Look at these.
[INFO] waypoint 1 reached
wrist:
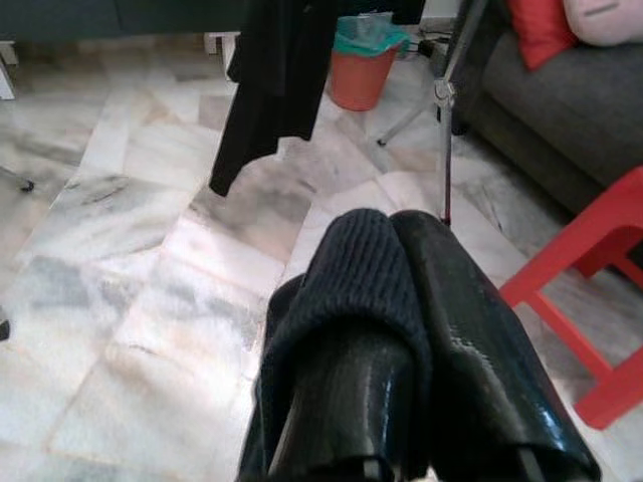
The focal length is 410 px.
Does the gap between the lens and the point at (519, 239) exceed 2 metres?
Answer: no
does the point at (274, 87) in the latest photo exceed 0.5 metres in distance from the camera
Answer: yes
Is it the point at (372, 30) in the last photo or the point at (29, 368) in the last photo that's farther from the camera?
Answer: point at (372, 30) in the last photo
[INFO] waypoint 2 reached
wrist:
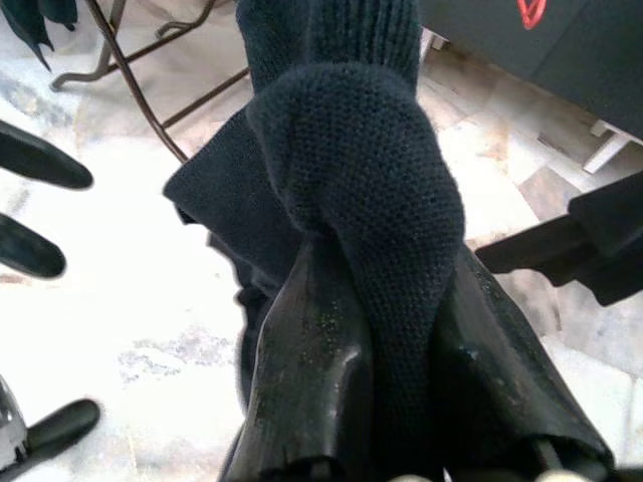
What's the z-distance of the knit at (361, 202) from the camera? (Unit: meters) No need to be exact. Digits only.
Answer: 0.06
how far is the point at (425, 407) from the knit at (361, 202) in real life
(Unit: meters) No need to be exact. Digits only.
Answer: 0.03
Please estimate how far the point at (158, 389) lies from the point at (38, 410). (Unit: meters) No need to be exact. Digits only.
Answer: 0.21
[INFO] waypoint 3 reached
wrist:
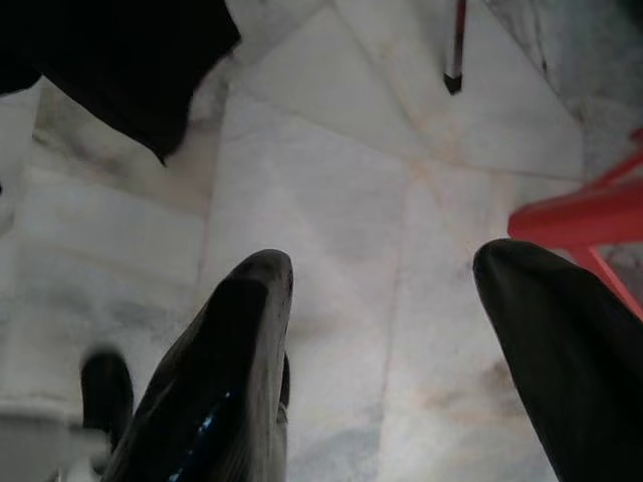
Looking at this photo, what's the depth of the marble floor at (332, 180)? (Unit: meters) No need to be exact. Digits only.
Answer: 0.63
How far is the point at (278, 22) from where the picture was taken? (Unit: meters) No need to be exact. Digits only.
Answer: 0.64
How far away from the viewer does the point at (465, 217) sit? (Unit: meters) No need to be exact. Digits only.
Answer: 0.64
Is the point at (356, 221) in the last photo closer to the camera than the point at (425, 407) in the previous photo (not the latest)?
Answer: no
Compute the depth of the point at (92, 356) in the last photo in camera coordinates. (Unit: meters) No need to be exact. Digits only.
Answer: 0.62
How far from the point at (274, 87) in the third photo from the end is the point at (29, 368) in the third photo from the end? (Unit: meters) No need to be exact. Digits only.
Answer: 0.68
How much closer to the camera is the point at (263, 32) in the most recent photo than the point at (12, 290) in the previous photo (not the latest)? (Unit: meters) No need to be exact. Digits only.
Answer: 0.19
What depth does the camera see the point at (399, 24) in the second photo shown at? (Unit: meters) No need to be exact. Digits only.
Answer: 0.07
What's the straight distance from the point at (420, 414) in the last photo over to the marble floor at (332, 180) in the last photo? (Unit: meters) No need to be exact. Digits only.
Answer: 0.39
